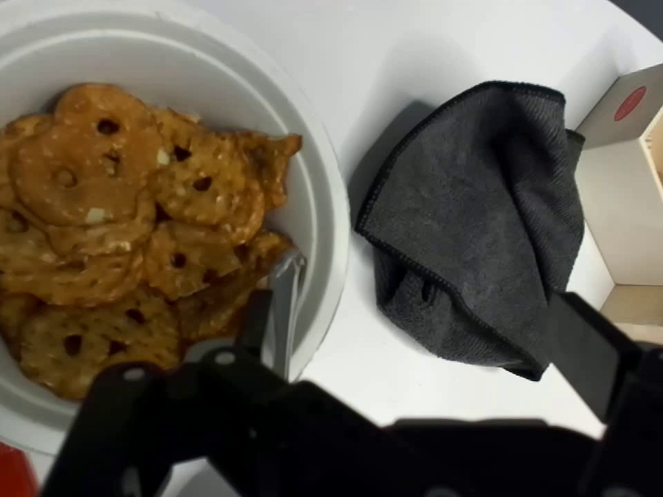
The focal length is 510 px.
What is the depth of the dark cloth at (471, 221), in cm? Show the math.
Physical size ≈ 15.2 cm
Endpoints: (436, 353), (508, 83)
Size in pixels = √((508 - 436)² + (353 - 83)²) = 279 px
Depth = focal length × physical size / size in pixels = 510 × 15.2 / 279 = 27.8 cm
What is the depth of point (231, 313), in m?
0.20
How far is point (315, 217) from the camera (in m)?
0.21
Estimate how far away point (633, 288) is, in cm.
41.6
